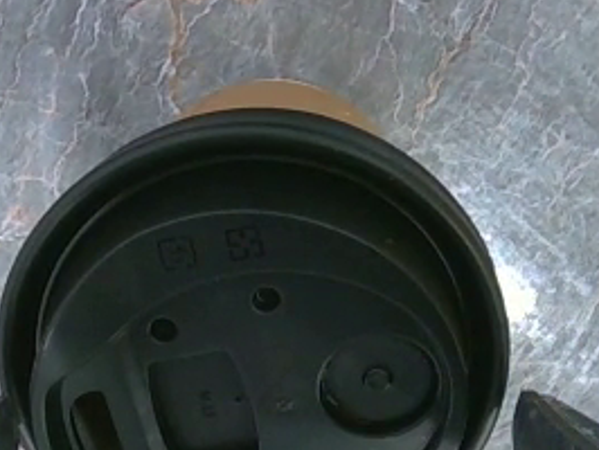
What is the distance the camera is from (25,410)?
14.7 cm

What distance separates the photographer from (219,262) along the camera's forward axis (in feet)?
0.43

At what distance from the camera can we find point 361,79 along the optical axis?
227mm

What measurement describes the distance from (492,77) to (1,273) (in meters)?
0.14

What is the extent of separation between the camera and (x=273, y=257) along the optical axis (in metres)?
0.13

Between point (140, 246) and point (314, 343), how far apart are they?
31 mm

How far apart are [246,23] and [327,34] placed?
0.79 inches

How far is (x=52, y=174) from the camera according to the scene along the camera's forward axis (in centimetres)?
23.8

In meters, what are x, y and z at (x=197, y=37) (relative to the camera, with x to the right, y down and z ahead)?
(-0.026, -0.046, 0.224)

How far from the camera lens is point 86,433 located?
145 millimetres

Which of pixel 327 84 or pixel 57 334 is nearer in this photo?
pixel 57 334

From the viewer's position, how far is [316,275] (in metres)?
0.13

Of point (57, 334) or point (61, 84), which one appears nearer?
point (57, 334)

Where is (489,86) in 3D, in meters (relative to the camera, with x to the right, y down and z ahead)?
(0.048, -0.034, 0.227)

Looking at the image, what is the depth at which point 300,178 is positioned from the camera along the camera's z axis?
13.6 centimetres

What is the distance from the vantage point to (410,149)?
0.767 ft

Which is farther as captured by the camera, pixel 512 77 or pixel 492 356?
pixel 512 77

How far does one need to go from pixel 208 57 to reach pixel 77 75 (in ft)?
0.11

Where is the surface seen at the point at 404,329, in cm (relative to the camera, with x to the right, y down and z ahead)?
(1.6, 1.6, 13.7)

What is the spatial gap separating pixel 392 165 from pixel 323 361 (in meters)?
0.03

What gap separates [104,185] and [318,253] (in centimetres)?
3.6
